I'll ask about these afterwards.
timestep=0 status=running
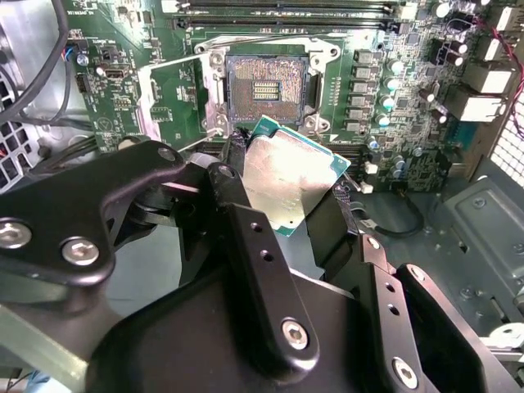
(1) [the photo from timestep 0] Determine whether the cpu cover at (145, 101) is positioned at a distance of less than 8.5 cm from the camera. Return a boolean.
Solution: False
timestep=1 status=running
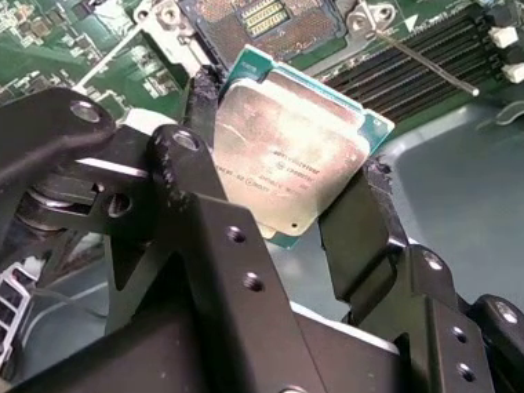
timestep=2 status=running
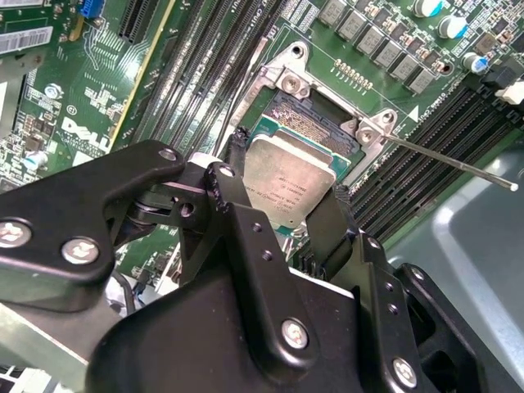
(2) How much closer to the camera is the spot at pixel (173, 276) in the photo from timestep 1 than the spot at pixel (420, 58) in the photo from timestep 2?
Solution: 5.3 cm.
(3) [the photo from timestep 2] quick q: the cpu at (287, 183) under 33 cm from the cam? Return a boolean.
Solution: True
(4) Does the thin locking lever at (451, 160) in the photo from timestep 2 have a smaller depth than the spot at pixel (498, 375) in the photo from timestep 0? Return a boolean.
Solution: False
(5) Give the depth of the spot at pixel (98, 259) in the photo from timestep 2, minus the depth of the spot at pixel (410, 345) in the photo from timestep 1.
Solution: -3.4 cm.
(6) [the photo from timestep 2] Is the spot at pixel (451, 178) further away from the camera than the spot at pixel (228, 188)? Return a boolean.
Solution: True
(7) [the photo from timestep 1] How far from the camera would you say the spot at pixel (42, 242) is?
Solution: 10.8 cm.
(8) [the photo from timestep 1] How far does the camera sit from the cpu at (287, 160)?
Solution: 14.7 cm.
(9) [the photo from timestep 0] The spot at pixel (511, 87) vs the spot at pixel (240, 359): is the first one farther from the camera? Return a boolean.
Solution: True
